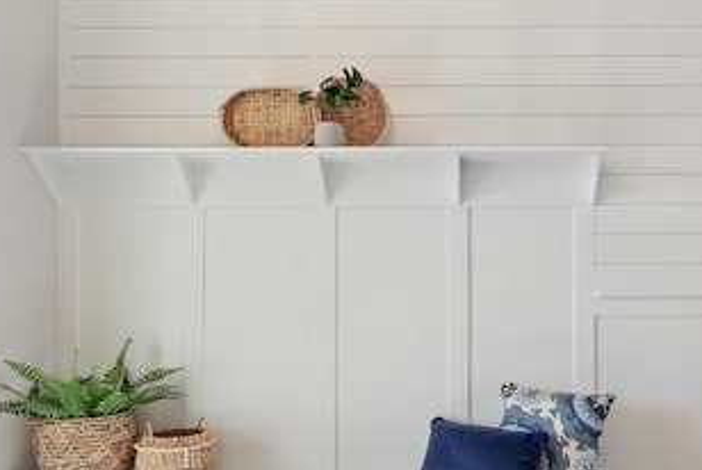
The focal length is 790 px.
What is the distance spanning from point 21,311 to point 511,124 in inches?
79.1

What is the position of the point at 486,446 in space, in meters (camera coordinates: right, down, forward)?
(0.49, 0.75, 2.74)

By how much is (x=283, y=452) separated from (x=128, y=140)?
1430mm

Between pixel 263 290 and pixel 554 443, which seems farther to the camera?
pixel 263 290

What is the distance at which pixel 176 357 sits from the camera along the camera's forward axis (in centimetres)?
334

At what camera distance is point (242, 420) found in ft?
10.7

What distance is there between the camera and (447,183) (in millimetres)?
3146

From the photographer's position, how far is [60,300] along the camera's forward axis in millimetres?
3439

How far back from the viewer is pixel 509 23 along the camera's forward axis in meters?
3.24

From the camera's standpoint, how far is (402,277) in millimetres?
3207

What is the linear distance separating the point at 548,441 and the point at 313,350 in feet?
3.37

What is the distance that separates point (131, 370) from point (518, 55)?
203 cm

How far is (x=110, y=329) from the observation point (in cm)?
340

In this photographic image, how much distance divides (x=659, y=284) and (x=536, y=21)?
119cm

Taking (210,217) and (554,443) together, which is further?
(210,217)

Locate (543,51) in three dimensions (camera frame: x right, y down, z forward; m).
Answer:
(0.80, -0.75, 3.21)

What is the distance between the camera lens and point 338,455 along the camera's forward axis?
3.19m

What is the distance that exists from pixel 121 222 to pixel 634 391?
2.19 meters

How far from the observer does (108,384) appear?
10.3 ft

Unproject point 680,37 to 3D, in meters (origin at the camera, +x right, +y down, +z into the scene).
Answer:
(1.35, -0.81, 3.11)
